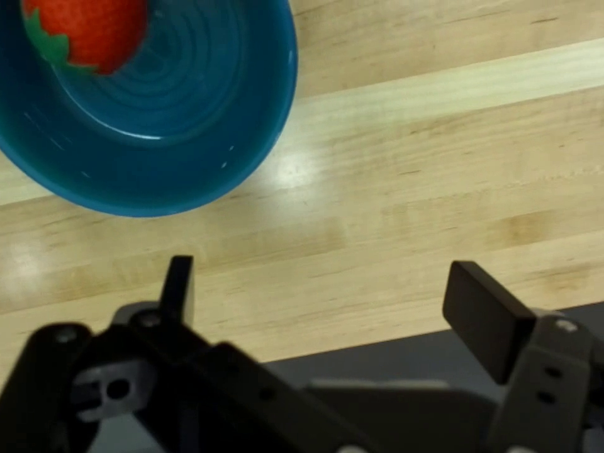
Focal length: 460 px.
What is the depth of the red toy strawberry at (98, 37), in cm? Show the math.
True size ≈ 4.6 cm
Edges: (29, 37), (143, 37)
Size in pixels = 143 − 29 = 114 px
Distance from the camera = focal length × true size ÷ size in pixels = 460 × 4.6 ÷ 114 = 18.6 cm
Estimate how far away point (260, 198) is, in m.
0.279
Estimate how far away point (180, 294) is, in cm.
12.7
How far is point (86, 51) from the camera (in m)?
0.179
